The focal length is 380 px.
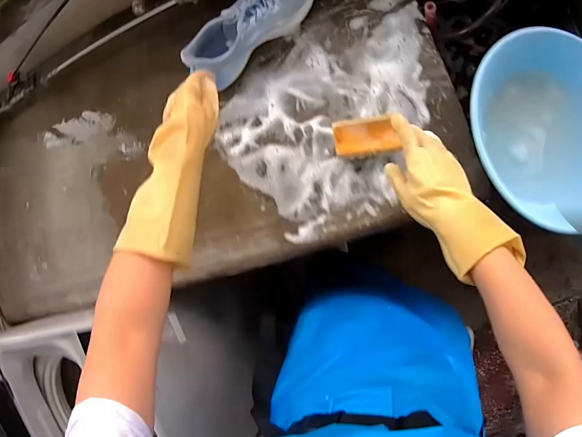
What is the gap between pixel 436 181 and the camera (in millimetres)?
437

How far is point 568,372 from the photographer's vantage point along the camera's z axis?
0.247 meters

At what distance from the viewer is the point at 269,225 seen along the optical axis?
64.9 cm

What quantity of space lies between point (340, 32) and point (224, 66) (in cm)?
22.0

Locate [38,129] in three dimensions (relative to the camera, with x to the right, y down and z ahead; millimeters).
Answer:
(-610, -207, 752)

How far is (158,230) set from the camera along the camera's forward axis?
36.8 cm

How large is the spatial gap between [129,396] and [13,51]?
2.490ft

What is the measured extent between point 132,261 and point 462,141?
0.541 metres

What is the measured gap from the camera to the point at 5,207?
0.793m

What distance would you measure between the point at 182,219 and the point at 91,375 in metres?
0.185

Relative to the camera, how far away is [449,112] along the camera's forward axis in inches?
23.65

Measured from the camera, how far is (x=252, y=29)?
1.855 ft

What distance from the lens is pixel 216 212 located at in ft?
2.224

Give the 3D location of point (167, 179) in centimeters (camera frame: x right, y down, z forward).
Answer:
(-13.2, -4.1, 39.2)

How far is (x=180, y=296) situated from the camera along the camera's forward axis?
0.816 metres

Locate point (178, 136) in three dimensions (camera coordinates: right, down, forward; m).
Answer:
(-0.127, -0.091, 0.409)
